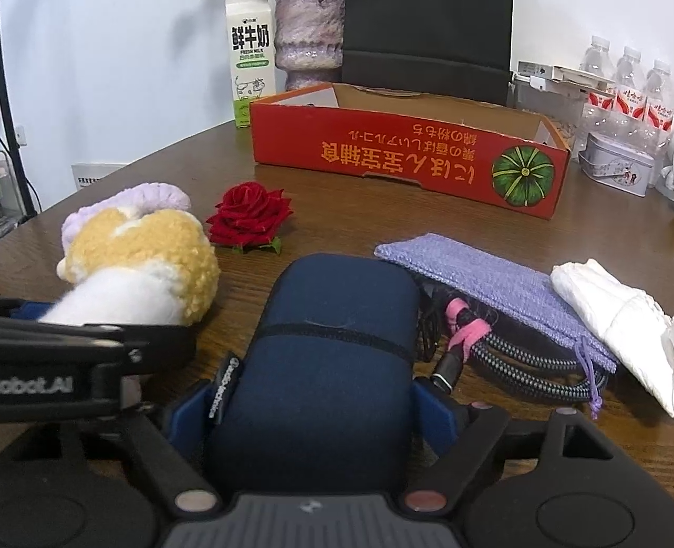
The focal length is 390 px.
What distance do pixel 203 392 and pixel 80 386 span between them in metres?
0.042

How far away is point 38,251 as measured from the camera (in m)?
0.271

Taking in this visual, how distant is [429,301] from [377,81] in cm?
46.6

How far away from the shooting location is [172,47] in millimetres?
736

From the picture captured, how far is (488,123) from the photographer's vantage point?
0.499 meters

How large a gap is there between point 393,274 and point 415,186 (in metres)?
0.214

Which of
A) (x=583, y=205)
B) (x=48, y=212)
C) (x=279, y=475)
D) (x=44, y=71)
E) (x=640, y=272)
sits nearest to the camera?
(x=279, y=475)

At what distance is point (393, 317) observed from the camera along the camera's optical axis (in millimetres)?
152

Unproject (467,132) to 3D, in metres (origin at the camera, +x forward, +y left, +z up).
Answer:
(0.319, -0.117, 0.127)

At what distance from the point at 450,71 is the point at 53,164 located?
1.314 meters

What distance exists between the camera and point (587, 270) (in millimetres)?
195

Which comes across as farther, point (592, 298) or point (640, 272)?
point (640, 272)

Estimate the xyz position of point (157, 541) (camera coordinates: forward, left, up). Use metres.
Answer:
(0.041, 0.025, -0.038)

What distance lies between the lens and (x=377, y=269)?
181mm

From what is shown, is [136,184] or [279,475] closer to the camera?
[279,475]

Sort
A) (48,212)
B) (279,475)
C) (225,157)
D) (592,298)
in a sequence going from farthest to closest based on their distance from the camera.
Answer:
(225,157), (48,212), (592,298), (279,475)

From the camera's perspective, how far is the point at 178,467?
61 mm

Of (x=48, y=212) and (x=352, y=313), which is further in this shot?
(x=48, y=212)

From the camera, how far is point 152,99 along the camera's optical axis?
82.5 centimetres

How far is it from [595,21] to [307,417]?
726 mm

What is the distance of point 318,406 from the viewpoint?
4.51 inches

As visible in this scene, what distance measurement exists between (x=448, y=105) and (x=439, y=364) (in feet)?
1.515

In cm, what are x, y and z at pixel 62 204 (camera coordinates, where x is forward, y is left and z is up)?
(35.8, 30.9, 8.3)
